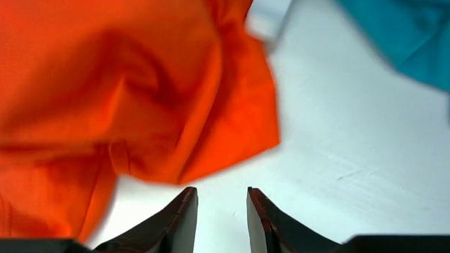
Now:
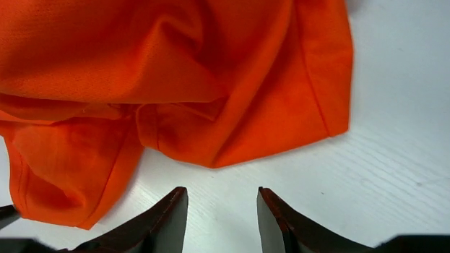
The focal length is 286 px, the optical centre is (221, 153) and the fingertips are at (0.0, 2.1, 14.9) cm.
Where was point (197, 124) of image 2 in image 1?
[160, 152]
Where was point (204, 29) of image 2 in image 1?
[158, 80]
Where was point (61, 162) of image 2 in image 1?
[43, 197]
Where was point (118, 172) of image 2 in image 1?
[97, 199]
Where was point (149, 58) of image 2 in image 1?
[117, 104]
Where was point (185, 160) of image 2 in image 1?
[156, 180]
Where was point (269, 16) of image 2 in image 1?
[206, 66]
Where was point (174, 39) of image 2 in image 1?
[135, 89]
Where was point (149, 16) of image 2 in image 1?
[115, 74]
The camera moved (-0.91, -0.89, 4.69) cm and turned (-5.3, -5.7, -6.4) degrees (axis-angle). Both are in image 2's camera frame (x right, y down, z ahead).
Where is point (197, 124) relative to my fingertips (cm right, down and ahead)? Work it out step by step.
Match in image 1: (160, 152)
Lens distortion: small
Corrected for the turn = (160, 152) rotated by (5.3, 5.7, 6.4) degrees = (191, 121)
Parallax in x = 191 − 197 = -6 px, too small to triangulate
Depth ≈ 20.6 cm
Right of the camera = (x − centre x) × depth ÷ focal length = (197 − 221) × 20.6 ÷ 286 = -1.7 cm
Down from the camera = (y − centre y) × depth ÷ focal length = (124 − 153) × 20.6 ÷ 286 = -2.1 cm
Offset = (right, down, depth) − fingertips = (-1.7, -2.1, 20.6) − (0.0, 2.1, 14.9) = (-1.7, -4.2, 5.7) cm
If I closed now, would that point be between the fingertips? no
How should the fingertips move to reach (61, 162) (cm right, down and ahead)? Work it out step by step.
Match in image 1: (43, 197)
Lens distortion: small
Corrected for the turn = (43, 197) rotated by (5.3, 5.7, 6.4) degrees = (79, 151)
Parallax in x = 79 − 61 = 18 px
Pixels from centre = 79 − 221 = -142 px
Depth = (focal length × move right − pixels from centre × move ahead) ÷ parallax = (286 × (-0.91) − (-142) × 4.69) ÷ 18 = (-260.26 − (-665.98)) ÷ 18 = 405.72 ÷ 18 = 22.5 cm
Right of the camera ≈ -12.7 cm
Down from the camera ≈ 0.7 cm
Offset = (right, down, depth) − fingertips = (-12.7, 0.7, 22.5) − (0.0, 2.1, 14.9) = (-12.7, -1.4, 7.6) cm
If I closed now, would that point be between the fingertips? no
